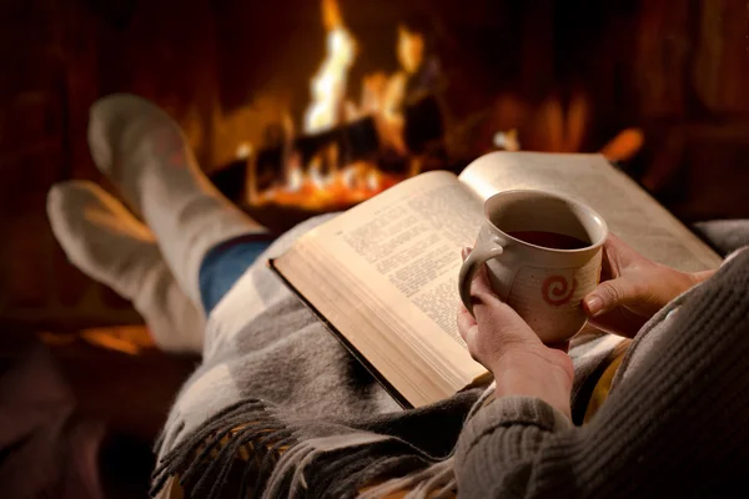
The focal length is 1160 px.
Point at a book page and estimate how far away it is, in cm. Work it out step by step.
Position in the image: (599, 197)
Edge pixels: (482, 157), (719, 257)
Apparent size = √((719 − 482)² + (257 − 157)²) = 257 px
Actual size ≈ 25.2 cm
Distance = focal length × actual size / apparent size = 1160 × 25.2 / 257 = 113.7 cm
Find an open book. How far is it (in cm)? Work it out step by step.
Position in the image: (421, 261)
Edge pixels: (312, 306), (646, 193)
Apparent size = √((646 − 312)² + (306 − 193)²) = 353 px
Actual size ≈ 31.2 cm
Distance = focal length × actual size / apparent size = 1160 × 31.2 / 353 = 102.5 cm
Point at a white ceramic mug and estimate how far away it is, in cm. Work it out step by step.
Position in the image: (536, 263)
Edge pixels: (512, 191), (571, 337)
Apparent size = √((571 − 512)² + (337 − 191)²) = 157 px
Actual size ≈ 11.5 cm
Distance = focal length × actual size / apparent size = 1160 × 11.5 / 157 = 85.0 cm
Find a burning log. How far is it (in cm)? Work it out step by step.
Position in the image: (343, 144)
Edge pixels: (211, 179), (441, 124)
Apparent size = √((441 − 211)² + (179 − 124)²) = 236 px
Actual size ≈ 39.0 cm
Distance = focal length × actual size / apparent size = 1160 × 39.0 / 236 = 191.7 cm
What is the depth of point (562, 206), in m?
0.886
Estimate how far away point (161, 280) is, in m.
1.537
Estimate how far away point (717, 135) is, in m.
1.861
